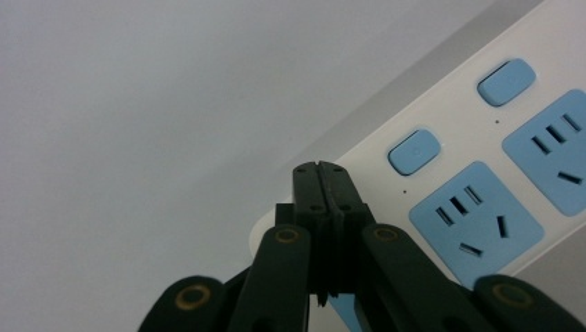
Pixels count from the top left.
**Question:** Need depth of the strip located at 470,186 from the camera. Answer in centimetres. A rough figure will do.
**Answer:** 11 cm.

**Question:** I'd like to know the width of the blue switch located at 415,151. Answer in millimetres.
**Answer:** 11 mm.

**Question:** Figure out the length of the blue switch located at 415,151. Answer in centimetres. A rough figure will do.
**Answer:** 2 cm.

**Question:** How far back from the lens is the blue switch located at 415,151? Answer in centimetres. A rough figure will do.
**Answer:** 11 cm.

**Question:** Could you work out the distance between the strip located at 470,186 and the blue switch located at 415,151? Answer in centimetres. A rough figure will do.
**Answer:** 2 cm.

